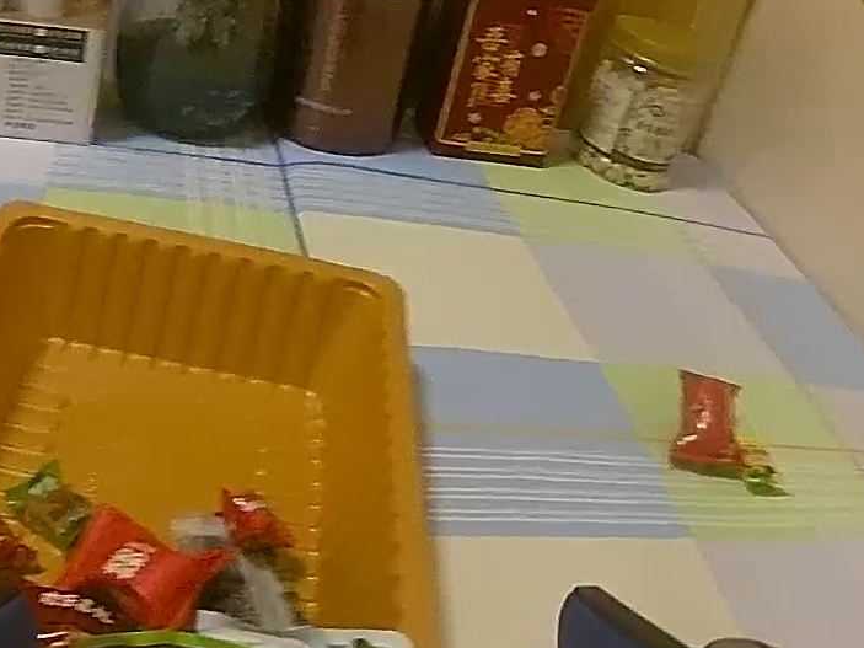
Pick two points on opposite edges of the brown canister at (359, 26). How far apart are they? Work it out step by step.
Actual size ≈ 9.9 cm
Edges: (289, 12), (414, 38)
Size in pixels = √((414 - 289)² + (38 - 12)²) = 128 px
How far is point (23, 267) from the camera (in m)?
0.447
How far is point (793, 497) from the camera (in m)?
0.488
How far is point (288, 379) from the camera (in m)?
0.487
